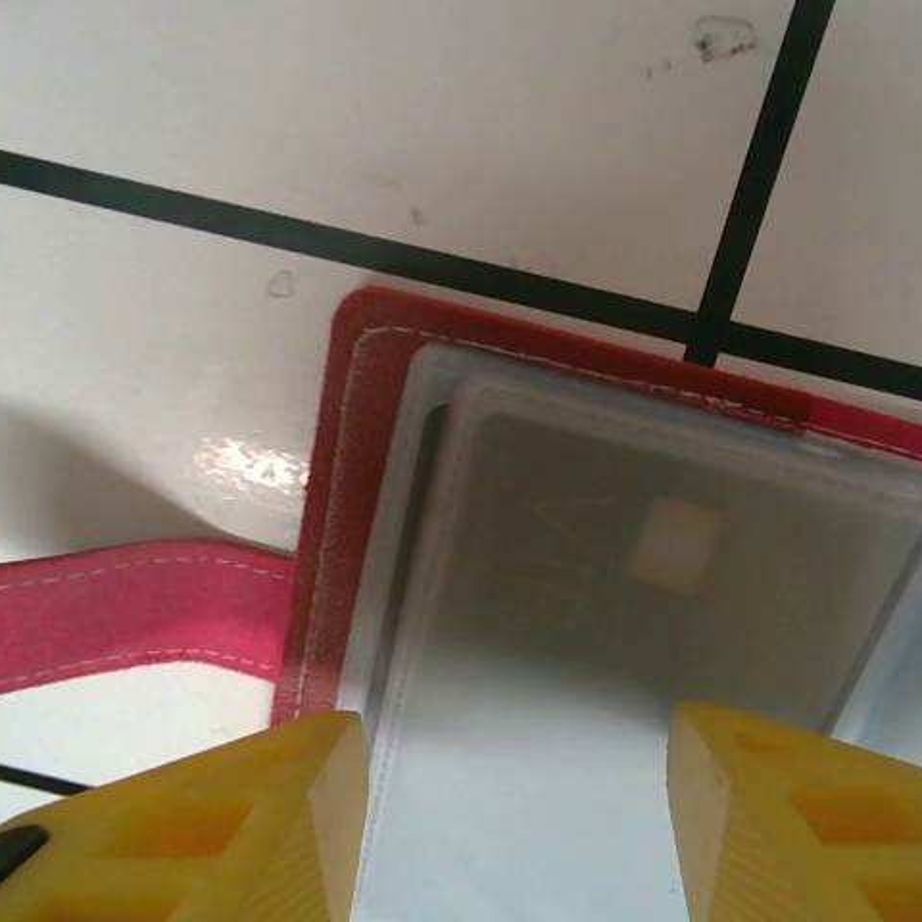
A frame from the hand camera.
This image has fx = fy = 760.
How long would the greyish credit card be if I held it up to a ruler?
[A] 5.4 cm
[B] 11.7 cm
A
